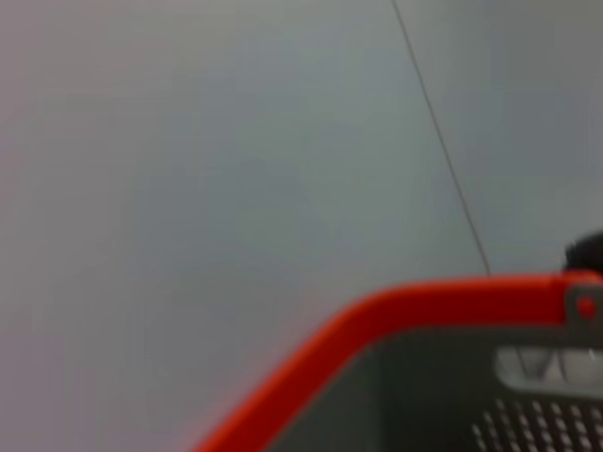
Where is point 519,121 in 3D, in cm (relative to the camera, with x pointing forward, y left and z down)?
(53.5, -18.9, -9.1)

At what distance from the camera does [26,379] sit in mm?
238

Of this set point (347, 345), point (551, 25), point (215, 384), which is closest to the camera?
point (215, 384)

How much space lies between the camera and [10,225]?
23.6cm

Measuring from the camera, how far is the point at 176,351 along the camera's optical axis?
0.931 ft

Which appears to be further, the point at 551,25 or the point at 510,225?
the point at 551,25

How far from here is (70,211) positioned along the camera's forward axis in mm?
253

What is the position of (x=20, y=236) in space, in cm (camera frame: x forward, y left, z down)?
(23.9, 11.0, 0.4)

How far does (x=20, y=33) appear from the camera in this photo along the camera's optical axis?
9.55 inches

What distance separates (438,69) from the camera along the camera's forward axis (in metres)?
0.45

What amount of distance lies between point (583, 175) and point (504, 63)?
0.556ft

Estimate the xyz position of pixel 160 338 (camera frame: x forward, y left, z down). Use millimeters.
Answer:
(278, 65, 52)

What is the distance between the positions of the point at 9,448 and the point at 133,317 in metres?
0.07

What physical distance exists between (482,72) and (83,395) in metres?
0.39

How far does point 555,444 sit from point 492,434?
34mm

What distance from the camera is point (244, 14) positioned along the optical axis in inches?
12.77

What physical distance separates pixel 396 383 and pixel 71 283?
0.19 m

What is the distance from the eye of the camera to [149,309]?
10.85 inches

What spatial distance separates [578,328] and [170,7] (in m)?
0.24

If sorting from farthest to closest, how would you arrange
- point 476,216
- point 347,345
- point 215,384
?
point 476,216
point 347,345
point 215,384

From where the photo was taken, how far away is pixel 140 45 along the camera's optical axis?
0.28 metres

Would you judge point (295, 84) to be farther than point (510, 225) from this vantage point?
No

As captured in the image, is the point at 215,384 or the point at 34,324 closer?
the point at 34,324
